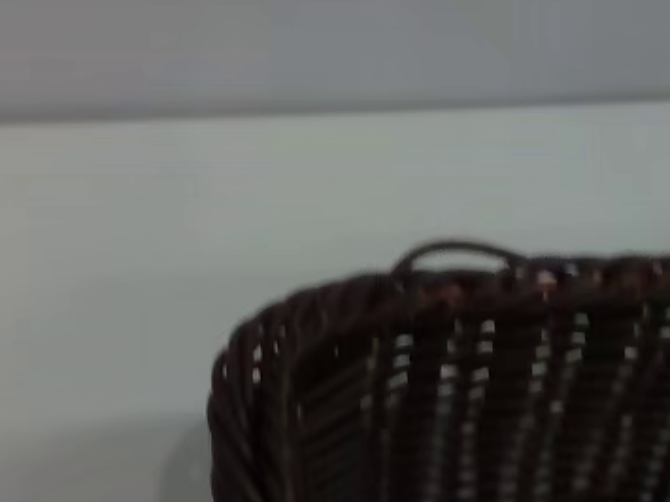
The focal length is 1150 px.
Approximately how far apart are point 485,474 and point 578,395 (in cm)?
3.4

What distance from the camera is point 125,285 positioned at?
0.404m

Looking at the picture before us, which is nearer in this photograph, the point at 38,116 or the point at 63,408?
the point at 63,408

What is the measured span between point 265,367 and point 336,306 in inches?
1.01

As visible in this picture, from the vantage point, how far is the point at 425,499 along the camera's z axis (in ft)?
1.042

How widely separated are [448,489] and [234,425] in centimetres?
10.2

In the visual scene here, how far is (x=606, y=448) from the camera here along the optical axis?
1.079ft

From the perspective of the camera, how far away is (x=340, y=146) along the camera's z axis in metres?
0.482

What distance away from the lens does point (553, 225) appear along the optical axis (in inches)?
18.14

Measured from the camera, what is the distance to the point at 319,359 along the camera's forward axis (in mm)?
265

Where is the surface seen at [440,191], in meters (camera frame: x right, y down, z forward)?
(0.042, -0.024, 0.466)

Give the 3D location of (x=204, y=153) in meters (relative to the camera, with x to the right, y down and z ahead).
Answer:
(-0.053, -0.040, 0.468)

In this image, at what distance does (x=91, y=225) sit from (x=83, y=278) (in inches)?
1.17

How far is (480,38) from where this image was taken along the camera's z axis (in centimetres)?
49.3

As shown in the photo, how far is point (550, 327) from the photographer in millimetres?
293

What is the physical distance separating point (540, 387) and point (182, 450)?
0.378ft

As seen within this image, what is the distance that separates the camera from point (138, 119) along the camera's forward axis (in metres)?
0.483

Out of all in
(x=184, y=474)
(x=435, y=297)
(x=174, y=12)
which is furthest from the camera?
(x=174, y=12)

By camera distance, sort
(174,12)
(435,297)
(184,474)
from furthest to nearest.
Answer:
(174,12)
(184,474)
(435,297)

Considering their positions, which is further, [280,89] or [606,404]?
[280,89]

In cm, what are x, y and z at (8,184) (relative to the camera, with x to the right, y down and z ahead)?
(-12.6, -2.6, 44.0)

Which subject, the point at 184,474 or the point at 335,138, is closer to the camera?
the point at 184,474

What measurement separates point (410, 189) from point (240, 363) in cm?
22.7
